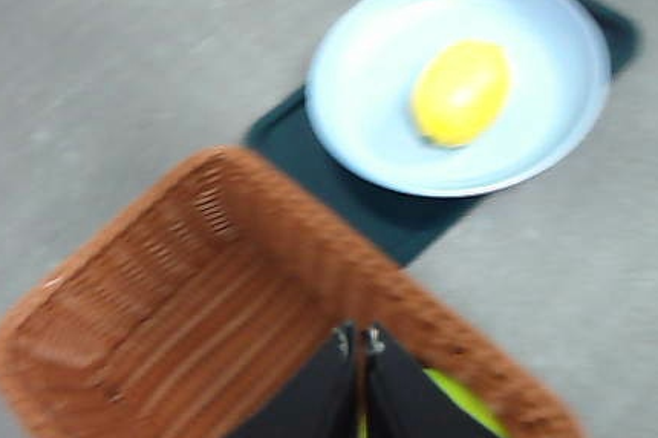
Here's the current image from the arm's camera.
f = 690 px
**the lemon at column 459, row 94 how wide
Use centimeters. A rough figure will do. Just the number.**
7

